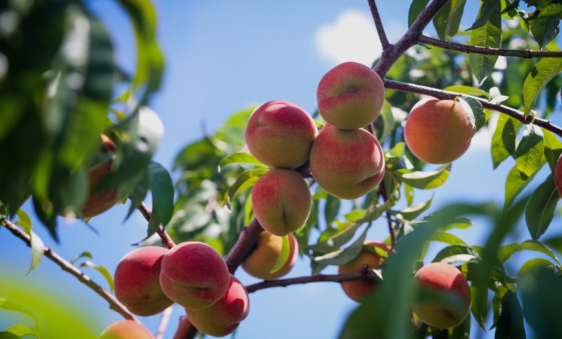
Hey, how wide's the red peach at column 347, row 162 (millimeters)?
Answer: 70 mm
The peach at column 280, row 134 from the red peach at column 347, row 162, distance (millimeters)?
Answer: 72 mm
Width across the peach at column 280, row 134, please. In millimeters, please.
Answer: 67 mm
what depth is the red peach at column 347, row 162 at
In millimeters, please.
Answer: 664 mm
